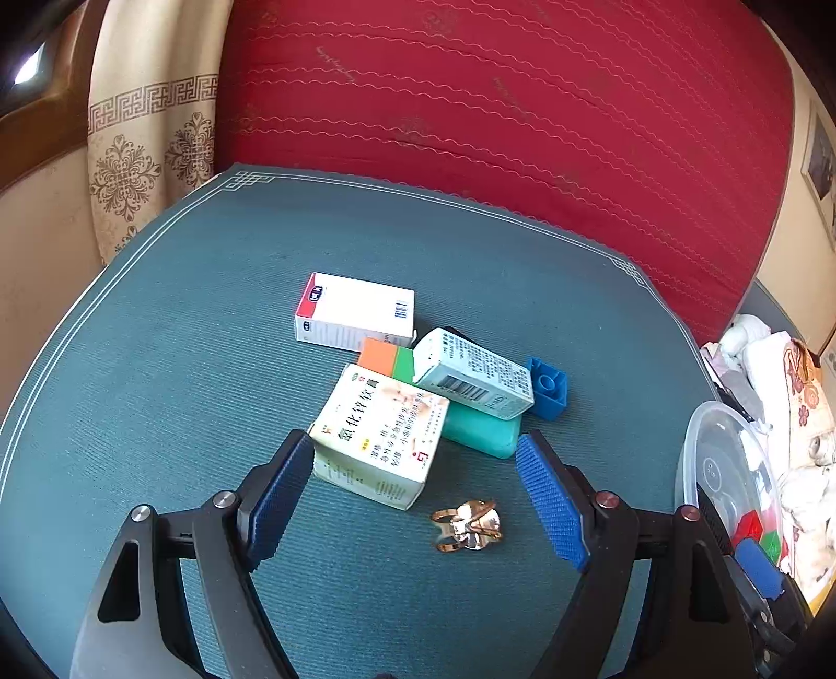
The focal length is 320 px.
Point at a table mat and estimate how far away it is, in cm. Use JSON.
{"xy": [209, 324], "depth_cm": 19.3}
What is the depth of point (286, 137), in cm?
44.7
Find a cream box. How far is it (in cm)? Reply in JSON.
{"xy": [379, 436], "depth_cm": 12.3}
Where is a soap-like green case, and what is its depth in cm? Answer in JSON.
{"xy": [481, 431], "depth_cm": 17.0}
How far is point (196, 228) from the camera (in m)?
0.27
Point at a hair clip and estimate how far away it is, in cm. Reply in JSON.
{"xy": [468, 525], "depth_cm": 13.4}
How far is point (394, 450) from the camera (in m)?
0.12
